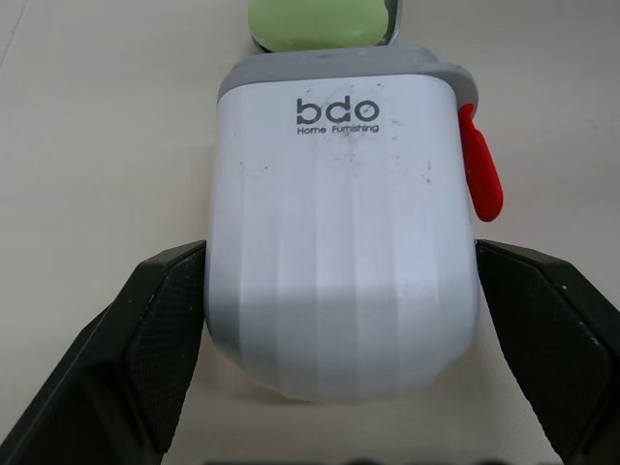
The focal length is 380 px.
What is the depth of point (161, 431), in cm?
6.7
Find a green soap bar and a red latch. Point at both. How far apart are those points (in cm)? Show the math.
Green soap bar: pixel (283, 24), depth ≈ 13.4 cm
Red latch: pixel (482, 179), depth ≈ 10.1 cm
Offset across the image ≈ 8.2 cm
Depth offset = 13.4 - 10.1 = 3.3 cm
Distance = sqrt(offset across the image^2 + depth offset^2) = sqrt(8.2^2 + 3.3^2) = 8.8 cm
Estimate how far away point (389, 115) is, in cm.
8.5
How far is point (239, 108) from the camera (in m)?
0.092
